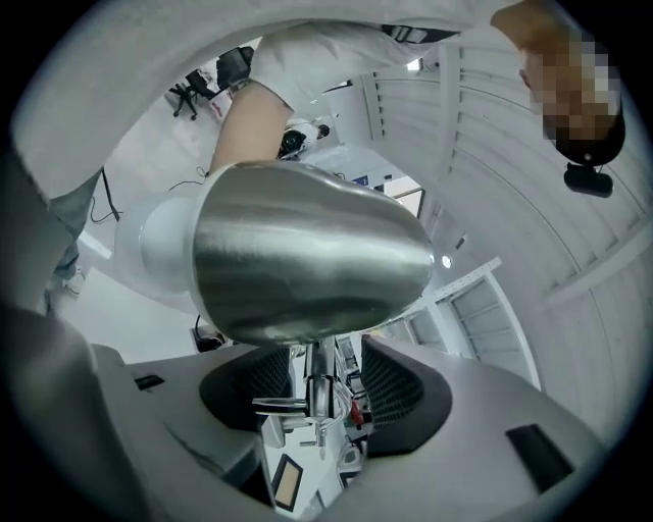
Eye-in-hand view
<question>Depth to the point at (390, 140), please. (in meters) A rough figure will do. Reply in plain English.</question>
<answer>Its depth is about 2.4 meters.</answer>
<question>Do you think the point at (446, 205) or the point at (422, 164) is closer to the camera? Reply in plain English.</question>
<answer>The point at (446, 205) is nearer.</answer>
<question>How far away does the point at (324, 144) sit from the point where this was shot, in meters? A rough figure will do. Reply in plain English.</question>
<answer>The depth is 2.5 meters.</answer>
